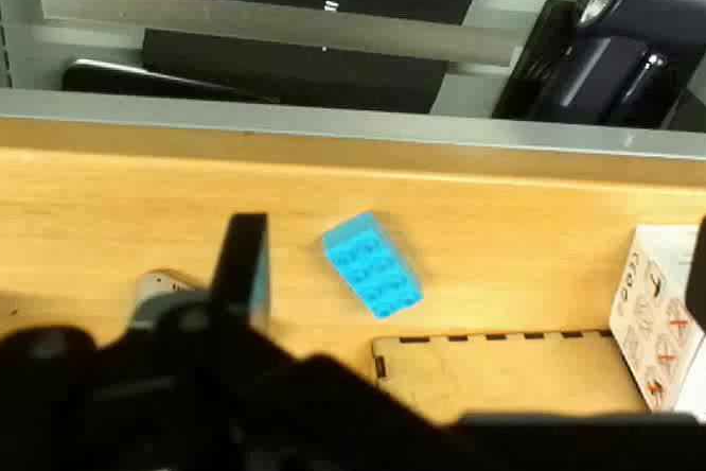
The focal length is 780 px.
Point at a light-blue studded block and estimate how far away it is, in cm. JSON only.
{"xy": [365, 257], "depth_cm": 50.3}
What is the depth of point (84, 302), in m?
0.525
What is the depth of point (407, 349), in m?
0.559
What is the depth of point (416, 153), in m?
0.497
